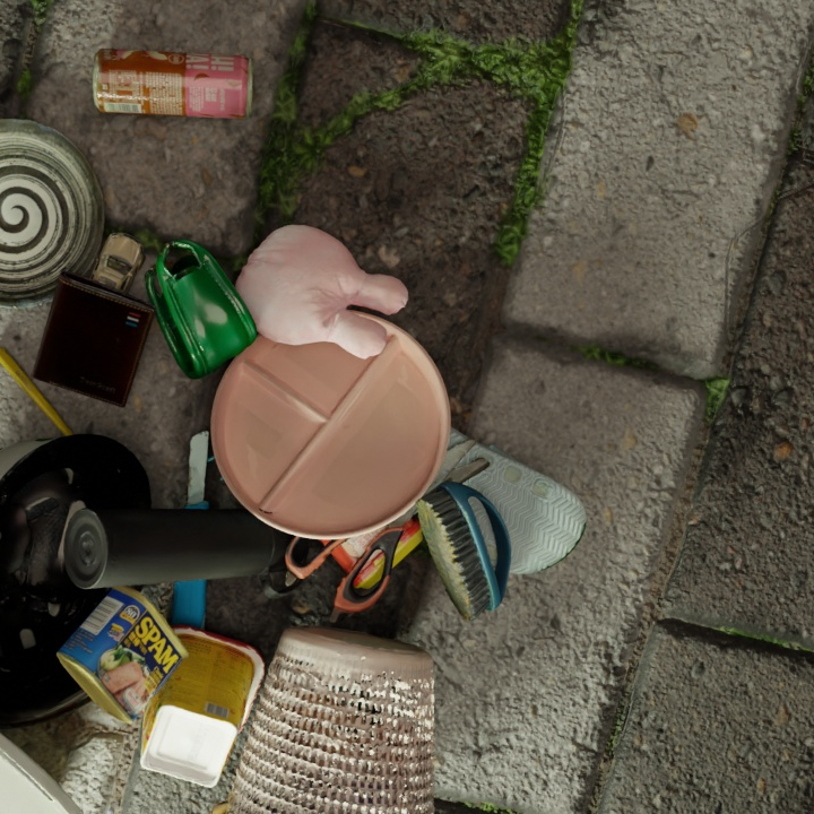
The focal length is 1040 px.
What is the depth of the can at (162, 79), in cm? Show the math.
Endpoints: (92, 80), (250, 88)
Physical size ≈ 14.9 cm
Size in pixels = √((250 − 92)² + (88 − 80)²) = 158 px
Distance = focal length × physical size ÷ size in pixels = 1040 × 14.9 ÷ 158 = 98.1 cm
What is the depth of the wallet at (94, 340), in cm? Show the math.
Endpoints: (109, 288), (75, 392)
Physical size ≈ 10.5 cm
Size in pixels = √((109 − 75)² + (392 − 288)²) = 109 px
Distance = focal length × physical size ÷ size in pixels = 1040 × 10.5 ÷ 109 = 100.2 cm
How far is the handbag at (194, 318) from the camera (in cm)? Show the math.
Endpoints: (162, 248), (227, 363)
Physical size ≈ 12.3 cm
Size in pixels = √((227 − 162)² + (363 − 248)²) = 132 px
Distance = focal length × physical size ÷ size in pixels = 1040 × 12.3 ÷ 132 = 96.9 cm
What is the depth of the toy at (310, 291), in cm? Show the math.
Endpoints: (241, 269), (387, 341)
Physical size ≈ 15.6 cm
Size in pixels = √((387 − 241)² + (341 − 269)²) = 163 px
Distance = focal length × physical size ÷ size in pixels = 1040 × 15.6 ÷ 163 = 99.5 cm
